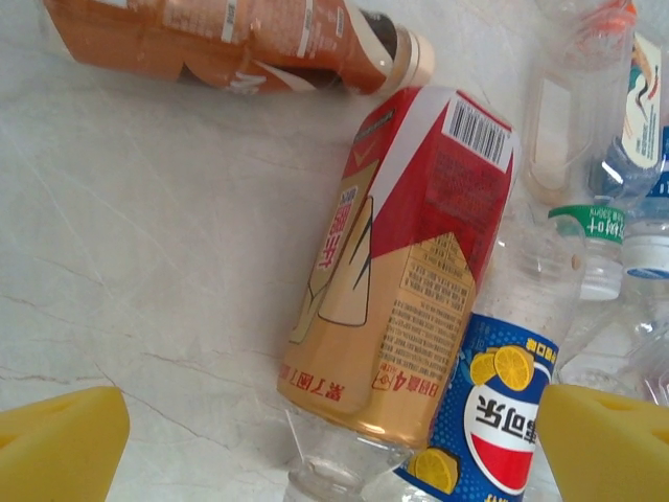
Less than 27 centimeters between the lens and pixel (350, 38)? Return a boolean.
true

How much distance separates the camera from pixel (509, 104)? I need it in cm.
It's roughly 27 centimeters from the lens.

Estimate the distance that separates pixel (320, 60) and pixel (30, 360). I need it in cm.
About 16 centimeters.

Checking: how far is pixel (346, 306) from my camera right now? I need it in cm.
Roughly 15 centimeters from the viewpoint.

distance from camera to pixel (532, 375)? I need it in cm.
Estimated at 17 centimeters.

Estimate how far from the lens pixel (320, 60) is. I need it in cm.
Pixel (320, 60) sits about 17 centimeters away.

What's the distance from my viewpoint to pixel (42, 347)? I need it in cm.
I'd estimate 15 centimeters.

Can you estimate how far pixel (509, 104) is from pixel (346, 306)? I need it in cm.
I get 20 centimeters.

